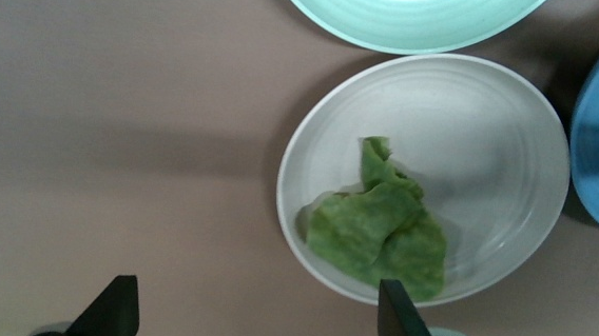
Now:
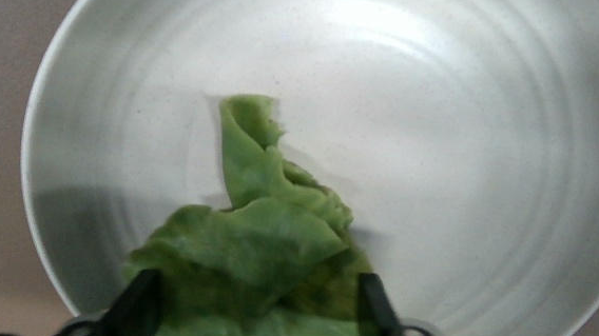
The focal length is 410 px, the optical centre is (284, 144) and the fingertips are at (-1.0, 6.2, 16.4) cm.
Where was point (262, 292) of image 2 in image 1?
[379, 232]
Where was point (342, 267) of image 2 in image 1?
[419, 219]
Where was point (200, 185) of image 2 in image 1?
[348, 181]
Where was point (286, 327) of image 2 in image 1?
[392, 250]
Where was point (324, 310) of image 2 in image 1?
[411, 240]
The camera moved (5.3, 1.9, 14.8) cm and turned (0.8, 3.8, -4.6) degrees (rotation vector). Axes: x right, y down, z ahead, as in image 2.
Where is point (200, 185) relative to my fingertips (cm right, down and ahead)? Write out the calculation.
Match in image 1: (348, 181)
Lens distortion: small
Corrected for the turn = (348, 181) rotated by (-0.8, -3.8, 4.6) degrees = (317, 190)
Disparity in x = 317 − 200 = 117 px
Pixels from centre = 317 − 284 = 33 px
Depth = (focal length × move right − pixels from centre × move ahead) / disparity = (410 × 5.3 − 33 × 14.8) / 117 = (2173 − 488.4) / 117 = 1684.6 / 117 = 14.4 cm
Right of the camera = (x − centre x) × depth / focal length = (200 − 284) × 14.4 / 410 = -3.0 cm
Down from the camera = (y − centre y) × depth / focal length = (185 − 144) × 14.4 / 410 = 1.4 cm
Offset = (right, down, depth) − fingertips = (-3.0, 1.4, 14.4) − (-1.0, 6.2, 16.4) = (-2.0, -4.8, -2.0) cm
Is that point where the fingertips would close? no
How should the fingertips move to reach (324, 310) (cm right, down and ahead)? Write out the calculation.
Match in image 1: (411, 240)
Lens distortion: small
Corrected for the turn = (411, 240) rotated by (-0.8, -3.8, 4.6) degrees = (374, 253)
Disparity in y = 253 − 310 = -57 px
Pixels from centre = 253 − 144 = 109 px
Depth = (focal length × move down − pixels from centre × move ahead) / disparity = (410 × 1.9 − 109 × 14.8) / (-57) = (779 − 1613.2) / (-57) = -834.2 / (-57) = 14.6 cm
Right of the camera = (x − centre x) × depth / focal length = (324 − 284) × 14.6 / 410 = 1.4 cm
Down from the camera = (y − centre y) × depth / focal length = (310 − 144) × 14.6 / 410 = 5.9 cm
Offset = (right, down, depth) − fingertips = (1.4, 5.9, 14.6) − (-1.0, 6.2, 16.4) = (2.4, -0.3, -1.8) cm
Is that point where the fingertips would close? maybe
